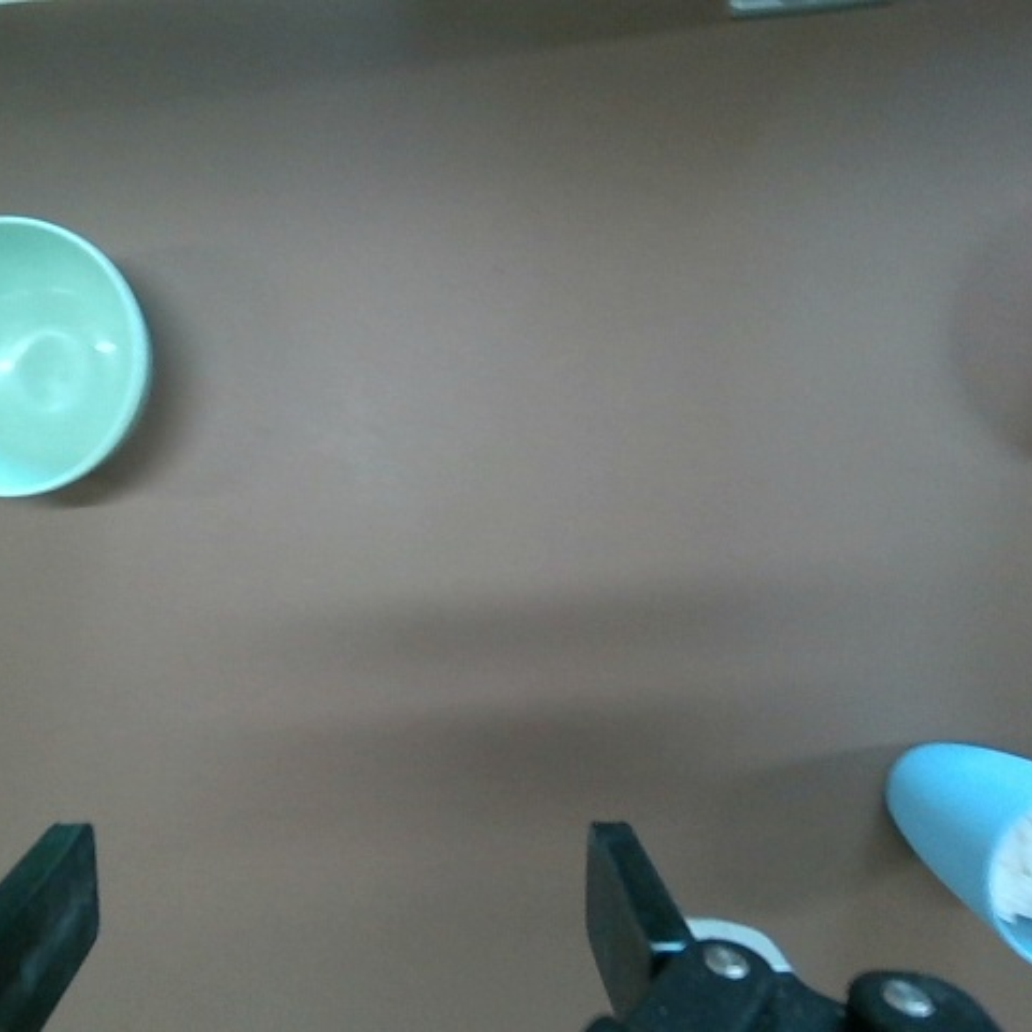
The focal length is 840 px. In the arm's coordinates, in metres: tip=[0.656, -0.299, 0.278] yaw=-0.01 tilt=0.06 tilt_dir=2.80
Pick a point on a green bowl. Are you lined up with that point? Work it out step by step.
Green bowl: at (9, 342)
Going straight down, the gripper lands at: (410, 605)
Offset right in the image ≈ -0.210 m
Offset up in the image ≈ 0.144 m
Image right, in the arm's axes = (cos(yaw), sin(yaw)) = (cos(-0.01), sin(-0.01)) = (1.000, -0.010)
Image up, in the arm's axes = (-sin(yaw), cos(yaw)) = (0.010, 1.000)
Move = offset right × image right + offset up × image up = -0.210 × (1.000, -0.010) + 0.144 × (0.010, 1.000) = (-0.209, 0.146) m
Target = tip + move = (0.656, -0.299) + (-0.209, 0.146) = (0.447, -0.153) m
Length of the move = √((-0.209)² + 0.146²) = 0.255 m
Lined up (within 0.02 m)? 0.255 ≥ 0.02, so no
